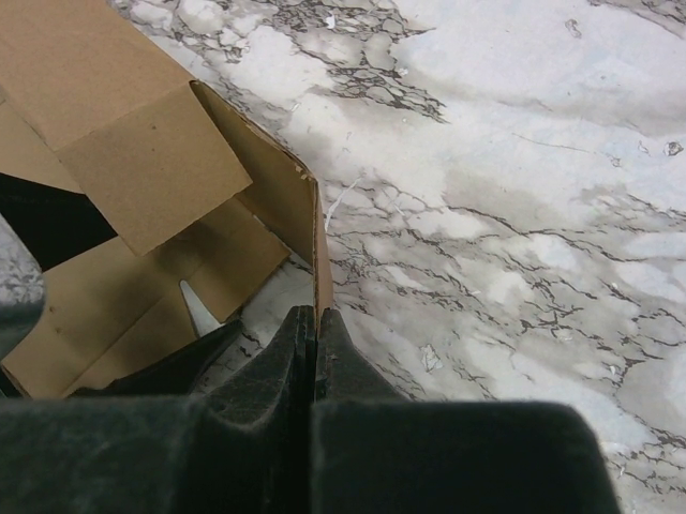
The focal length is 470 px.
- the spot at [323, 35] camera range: 26.0cm
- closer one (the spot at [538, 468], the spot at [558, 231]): The spot at [538, 468]
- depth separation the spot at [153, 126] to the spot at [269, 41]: 12.0cm
